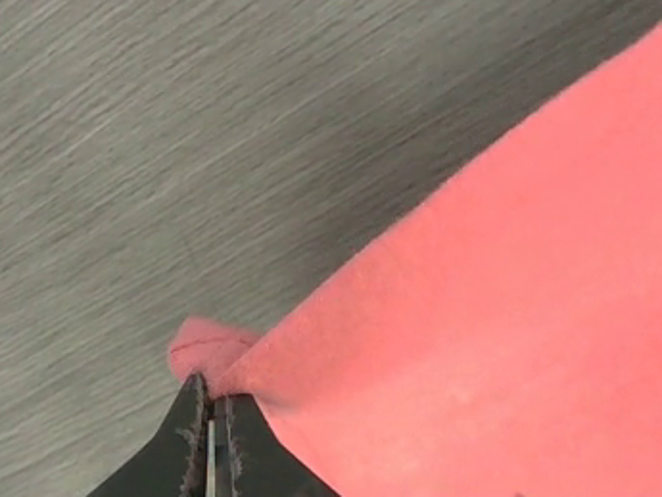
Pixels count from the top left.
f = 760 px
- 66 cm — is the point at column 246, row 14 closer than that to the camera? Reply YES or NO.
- YES.
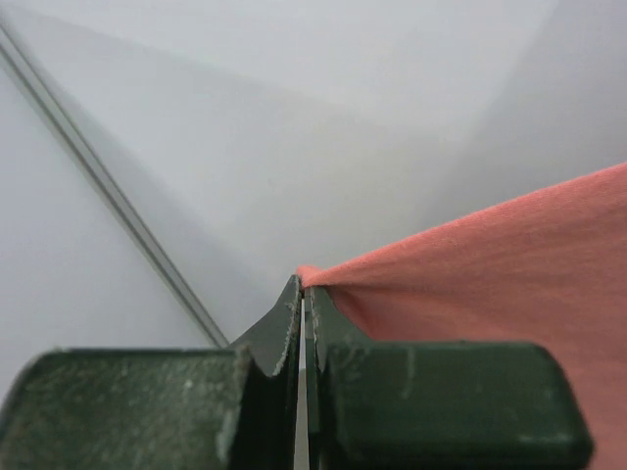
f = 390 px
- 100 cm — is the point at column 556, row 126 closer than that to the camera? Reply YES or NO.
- YES.
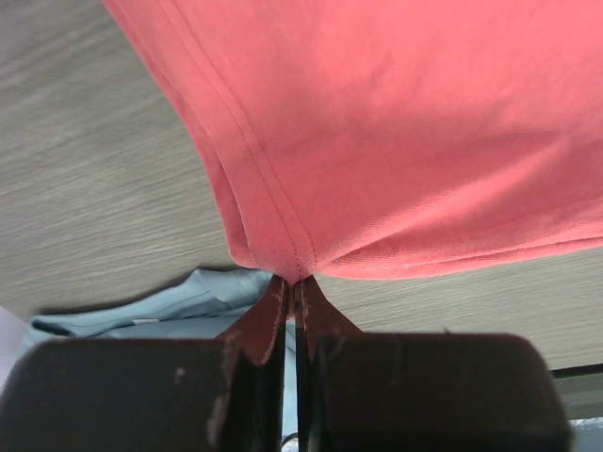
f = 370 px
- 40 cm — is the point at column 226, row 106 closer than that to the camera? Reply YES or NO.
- YES.
